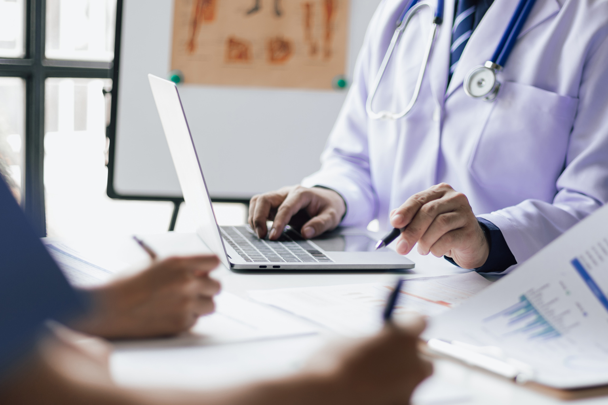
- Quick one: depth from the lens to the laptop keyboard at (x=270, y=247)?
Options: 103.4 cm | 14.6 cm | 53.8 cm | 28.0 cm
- 103.4 cm
